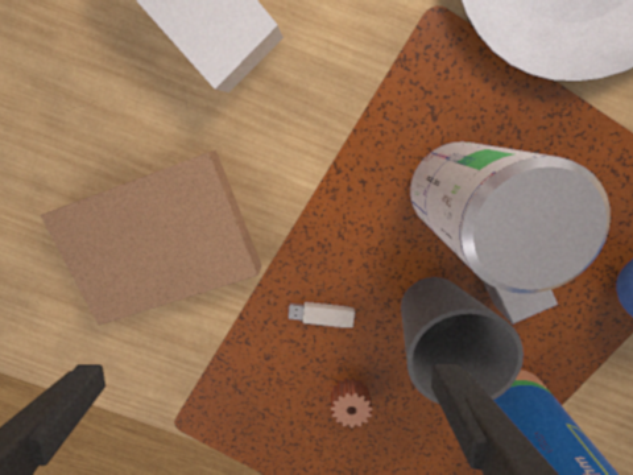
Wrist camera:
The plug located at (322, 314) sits 13.0 in from the camera.
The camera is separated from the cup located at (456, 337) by 12.8 in.
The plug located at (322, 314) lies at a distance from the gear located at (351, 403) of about 3.1 in.
